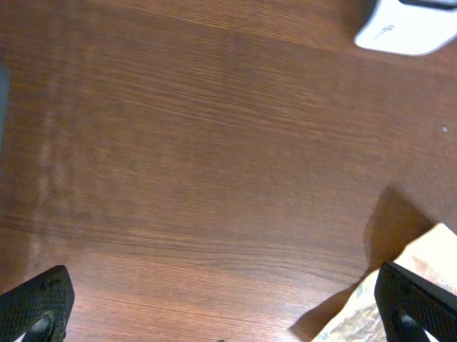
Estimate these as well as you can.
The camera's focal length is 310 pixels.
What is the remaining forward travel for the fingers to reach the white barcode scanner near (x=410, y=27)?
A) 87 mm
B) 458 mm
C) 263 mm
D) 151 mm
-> C
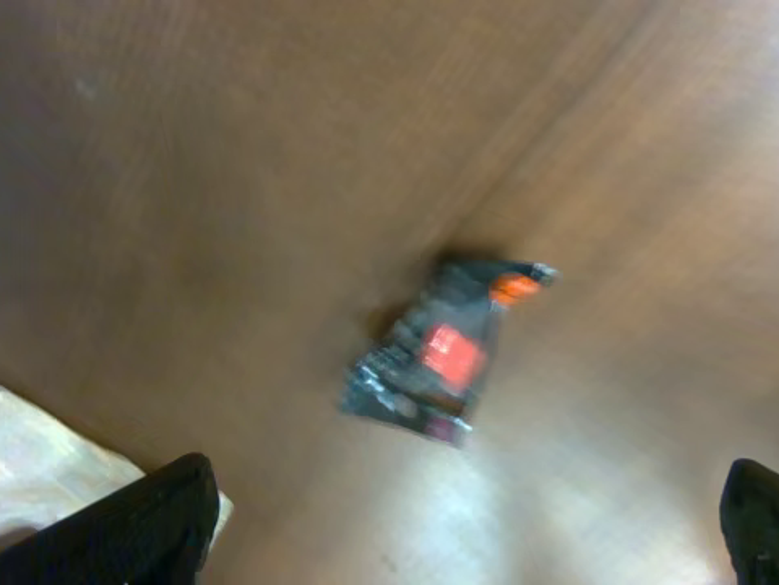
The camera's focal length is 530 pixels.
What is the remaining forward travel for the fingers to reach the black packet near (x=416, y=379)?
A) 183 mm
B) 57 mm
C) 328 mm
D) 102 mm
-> A
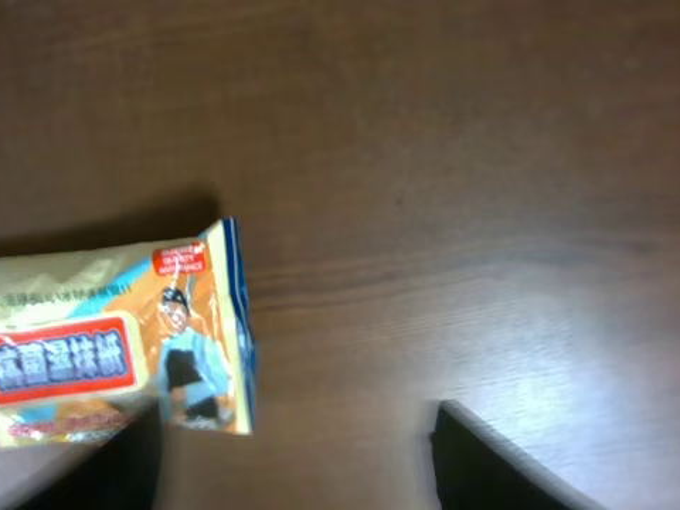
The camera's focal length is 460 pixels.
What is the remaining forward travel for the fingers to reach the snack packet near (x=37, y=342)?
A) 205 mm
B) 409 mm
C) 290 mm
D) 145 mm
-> D
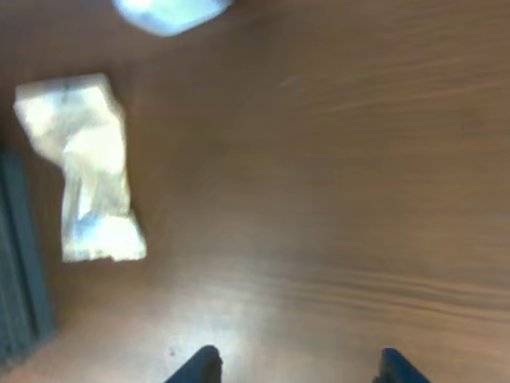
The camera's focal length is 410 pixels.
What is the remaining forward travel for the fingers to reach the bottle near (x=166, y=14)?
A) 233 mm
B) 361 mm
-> B
